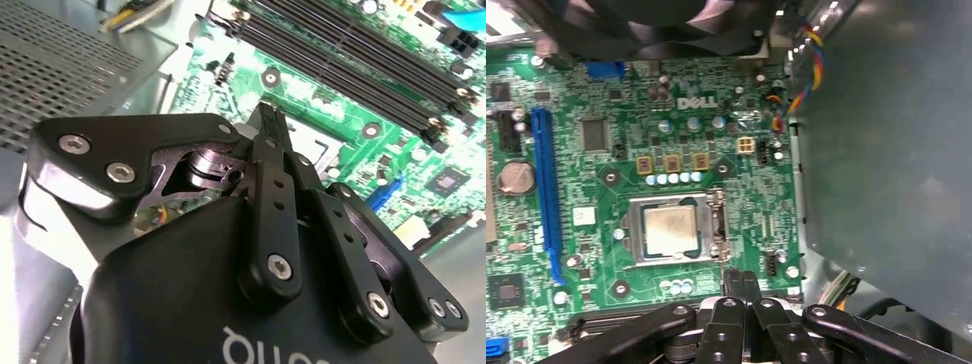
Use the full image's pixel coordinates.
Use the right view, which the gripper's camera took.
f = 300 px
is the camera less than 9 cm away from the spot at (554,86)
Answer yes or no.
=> No
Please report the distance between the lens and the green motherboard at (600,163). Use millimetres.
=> 200 mm
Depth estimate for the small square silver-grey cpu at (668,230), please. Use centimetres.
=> 19.9 cm
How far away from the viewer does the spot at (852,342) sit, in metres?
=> 0.092 m
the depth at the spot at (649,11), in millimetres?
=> 113 mm
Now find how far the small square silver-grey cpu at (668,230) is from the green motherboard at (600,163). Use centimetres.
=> 6.3 cm
